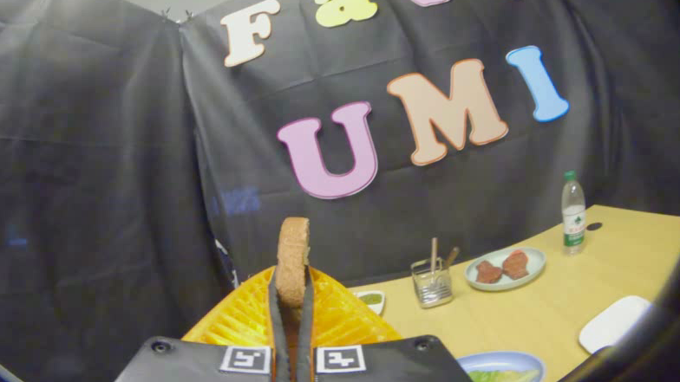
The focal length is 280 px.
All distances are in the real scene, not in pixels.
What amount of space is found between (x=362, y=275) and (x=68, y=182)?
91.6 cm

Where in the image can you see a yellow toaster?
[246, 317]

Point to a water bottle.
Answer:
[573, 213]

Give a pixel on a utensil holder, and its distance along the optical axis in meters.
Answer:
(432, 282), 0.582 meters

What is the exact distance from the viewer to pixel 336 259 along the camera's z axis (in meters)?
0.92

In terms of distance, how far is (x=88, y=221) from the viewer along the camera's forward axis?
19.15 inches

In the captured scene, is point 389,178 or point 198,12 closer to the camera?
point 389,178

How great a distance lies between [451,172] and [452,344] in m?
0.61

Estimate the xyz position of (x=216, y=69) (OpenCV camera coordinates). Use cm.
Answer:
(-48.4, -55.1, 95.6)

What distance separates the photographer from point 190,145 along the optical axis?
0.91 meters

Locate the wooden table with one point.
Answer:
[541, 317]

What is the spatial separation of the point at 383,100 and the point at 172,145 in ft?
2.40

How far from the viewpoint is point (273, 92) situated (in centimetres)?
93.4

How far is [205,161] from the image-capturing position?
938 mm

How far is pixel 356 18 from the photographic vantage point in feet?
2.85

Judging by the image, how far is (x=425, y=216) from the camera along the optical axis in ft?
2.89

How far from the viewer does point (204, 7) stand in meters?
1.05

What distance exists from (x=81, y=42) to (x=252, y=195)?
855mm

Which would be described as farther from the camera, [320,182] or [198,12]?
[198,12]

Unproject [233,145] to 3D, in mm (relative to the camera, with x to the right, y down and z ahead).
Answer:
(-374, -180, 944)

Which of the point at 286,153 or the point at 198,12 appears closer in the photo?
the point at 286,153
